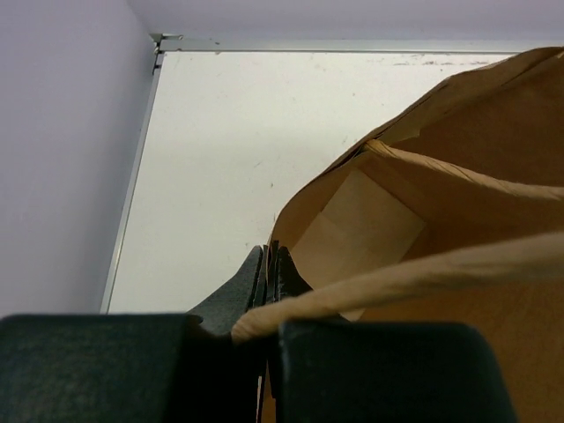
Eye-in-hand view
Which is nearest the camera out of the spot at (128,70) and the spot at (33,37)? Format: JSON
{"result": "spot at (33,37)"}
Find how much deeper the spot at (264,64) is than the spot at (218,276) in this image. Use centimeters. Format: JSON
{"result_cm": 8.2}
Tell me the distance between the camera and the spot at (42,120). Use centimeters. Format: JSON
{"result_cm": 38.8}
